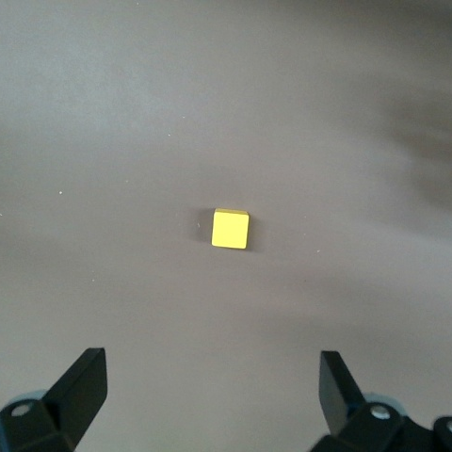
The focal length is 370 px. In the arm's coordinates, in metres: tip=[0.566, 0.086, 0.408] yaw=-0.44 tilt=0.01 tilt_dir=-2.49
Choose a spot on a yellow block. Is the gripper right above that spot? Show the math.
Yellow block: at (231, 223)
Where the gripper would land: (232, 237)
Offset right in the image: about -0.001 m
Offset up in the image: about 0.019 m
Image right, in the arm's axes = (cos(yaw), sin(yaw)) = (cos(-0.44), sin(-0.44)) = (0.905, -0.426)
Image up, in the arm's axes = (-sin(yaw), cos(yaw)) = (0.426, 0.905)
Move = offset right * image right + offset up * image up = -0.001 * (0.905, -0.426) + 0.019 * (0.426, 0.905) = (0.007, 0.018) m
Target = tip + move = (0.566, 0.086) + (0.007, 0.018) = (0.573, 0.104) m
Length of the move = sqrt(0.007^2 + 0.018^2) = 0.019 m
Lined up (within 0.02 m)? 0.019 < 0.02, so yes
